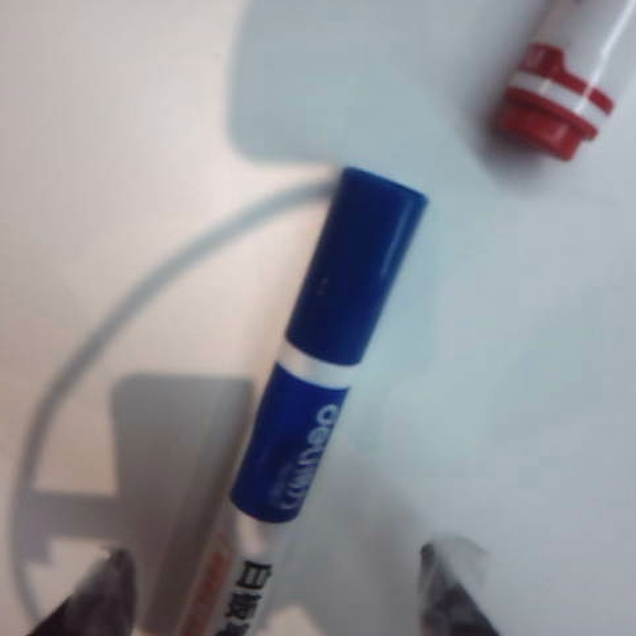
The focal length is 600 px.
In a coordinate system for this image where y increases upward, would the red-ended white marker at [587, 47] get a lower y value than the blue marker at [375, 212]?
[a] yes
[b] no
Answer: [b] no
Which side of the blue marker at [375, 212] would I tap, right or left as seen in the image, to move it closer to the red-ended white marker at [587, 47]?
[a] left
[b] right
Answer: [a] left
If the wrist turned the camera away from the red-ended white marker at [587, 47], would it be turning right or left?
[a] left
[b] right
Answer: [a] left
